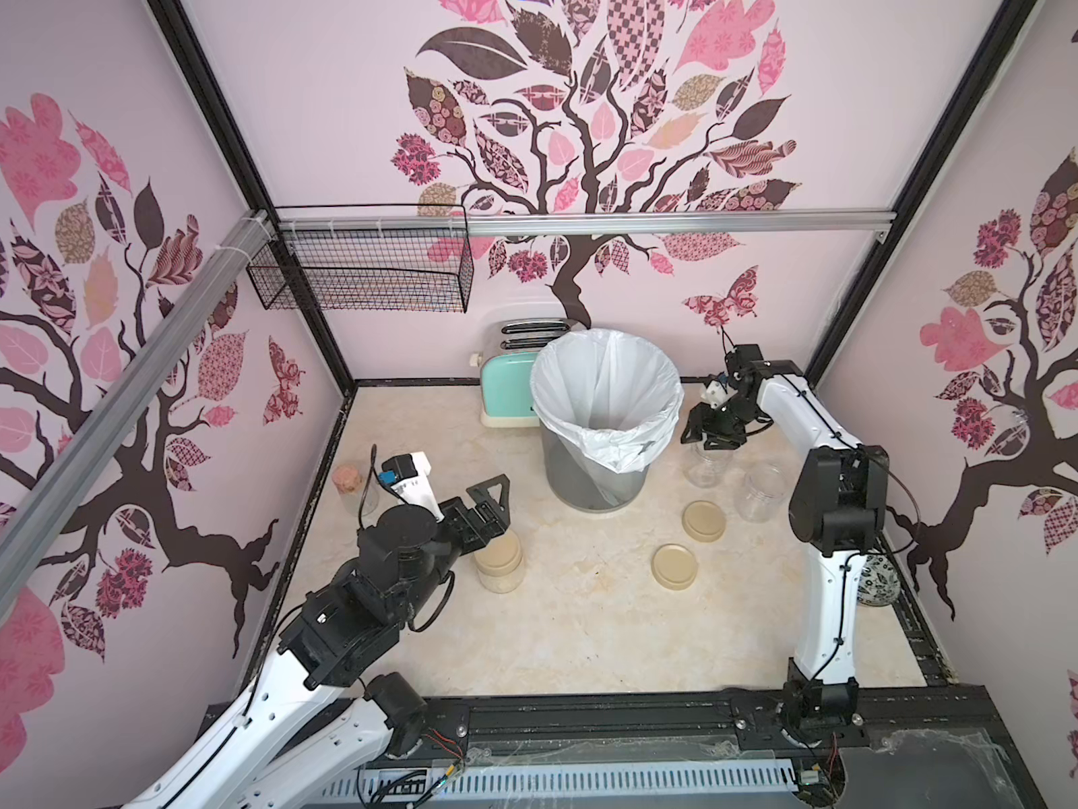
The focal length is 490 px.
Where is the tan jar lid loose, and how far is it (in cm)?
(703, 520), 98.3 cm
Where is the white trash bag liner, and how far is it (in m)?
(618, 397), 0.989 m
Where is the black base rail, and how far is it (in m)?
(959, 745), 0.740 m
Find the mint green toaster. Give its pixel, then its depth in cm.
(505, 359), 102.2 cm
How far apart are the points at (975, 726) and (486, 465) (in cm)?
95.4
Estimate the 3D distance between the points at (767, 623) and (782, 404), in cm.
41.7
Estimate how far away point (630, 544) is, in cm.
96.2
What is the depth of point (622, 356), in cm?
94.6
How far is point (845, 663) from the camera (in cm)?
64.8
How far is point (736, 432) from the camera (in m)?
0.880
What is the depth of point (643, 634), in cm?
86.2
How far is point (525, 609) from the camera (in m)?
0.885
